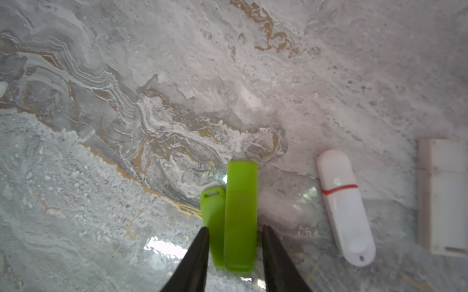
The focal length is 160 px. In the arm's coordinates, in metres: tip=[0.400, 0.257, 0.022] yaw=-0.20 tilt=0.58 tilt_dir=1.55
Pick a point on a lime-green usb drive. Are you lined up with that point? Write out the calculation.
Lime-green usb drive: at (240, 217)
Where the gripper would land: (235, 236)
Gap right in the picture ≈ 0.004 m
Gap up in the picture ≈ 0.012 m
Picture right, in the arm's axes = (cos(yaw), sin(yaw)) = (cos(-0.20), sin(-0.20)) = (0.980, -0.199)
Picture up, in the arm's axes = (-sin(yaw), cos(yaw)) = (0.199, 0.980)
Move = gap right × picture right + gap up × picture up = 0.004 × (0.980, -0.199) + 0.012 × (0.199, 0.980) = (0.006, 0.011) m
Target = tip + move = (0.400, 0.257) + (0.006, 0.011) = (0.406, 0.268) m
Distance to move = √(0.006² + 0.011²) = 0.013 m
Lined up (within 0.02 m)? 0.013 < 0.02, so yes
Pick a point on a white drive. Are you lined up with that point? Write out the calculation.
White drive: at (345, 204)
Where the gripper would land: (235, 236)
Gap right in the picture ≈ 0.060 m
Gap up in the picture ≈ 0.020 m
Picture right, in the arm's axes = (cos(yaw), sin(yaw)) = (cos(-0.20), sin(-0.20)) = (0.980, -0.199)
Picture up, in the arm's axes = (-sin(yaw), cos(yaw)) = (0.199, 0.980)
Move = gap right × picture right + gap up × picture up = 0.060 × (0.980, -0.199) + 0.020 × (0.199, 0.980) = (0.063, 0.008) m
Target = tip + move = (0.400, 0.257) + (0.063, 0.008) = (0.463, 0.265) m
Distance to move = √(0.063² + 0.008²) = 0.064 m
Lined up (within 0.02 m)? 0.064 ≥ 0.02, so no
